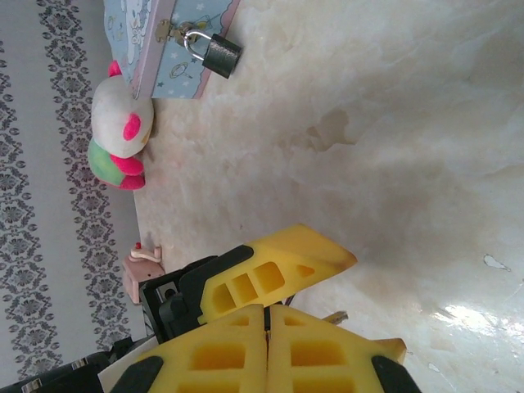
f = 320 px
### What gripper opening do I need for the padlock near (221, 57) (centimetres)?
About 3.0 centimetres across.

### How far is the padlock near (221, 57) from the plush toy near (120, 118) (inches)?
It's about 8.2 inches.

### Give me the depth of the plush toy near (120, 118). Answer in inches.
Somewhere near 17.1 inches.

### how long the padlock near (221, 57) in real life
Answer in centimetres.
Maybe 5.3 centimetres.

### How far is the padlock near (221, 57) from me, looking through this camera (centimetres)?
It's roughly 29.6 centimetres from the lens.

